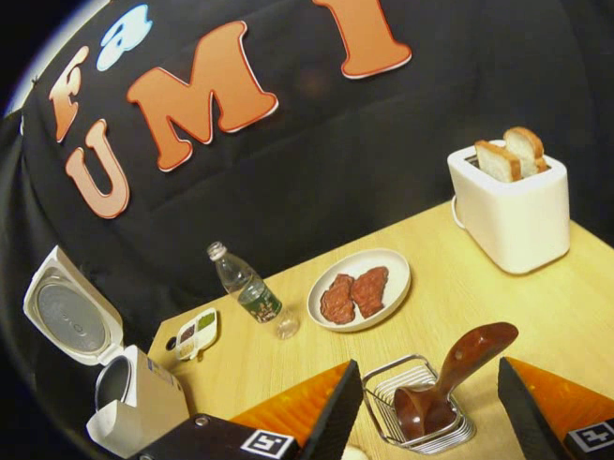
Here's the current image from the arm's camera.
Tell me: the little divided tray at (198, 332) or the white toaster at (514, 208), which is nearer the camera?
The white toaster.
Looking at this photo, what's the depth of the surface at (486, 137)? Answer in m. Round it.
0.64 m.
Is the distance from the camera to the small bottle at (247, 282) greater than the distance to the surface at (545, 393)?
yep
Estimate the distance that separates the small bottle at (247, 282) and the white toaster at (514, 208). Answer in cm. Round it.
It comes to 42 cm.
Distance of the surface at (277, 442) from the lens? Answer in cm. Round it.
I'd estimate 7 cm.
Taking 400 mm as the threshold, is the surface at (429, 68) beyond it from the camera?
yep
